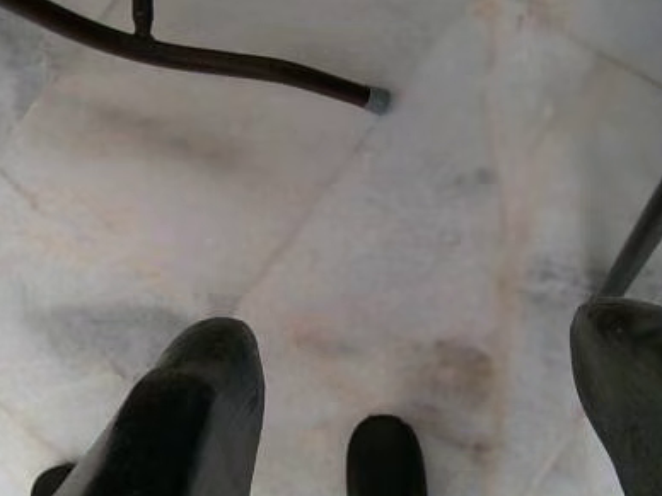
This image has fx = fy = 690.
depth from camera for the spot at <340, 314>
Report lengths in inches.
26.4 inches

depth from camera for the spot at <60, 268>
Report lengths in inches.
28.2 inches

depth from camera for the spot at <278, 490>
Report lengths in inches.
25.5 inches

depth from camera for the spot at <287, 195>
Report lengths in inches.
27.5 inches

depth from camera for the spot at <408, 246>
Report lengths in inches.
26.6 inches

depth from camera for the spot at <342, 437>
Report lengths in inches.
25.6 inches

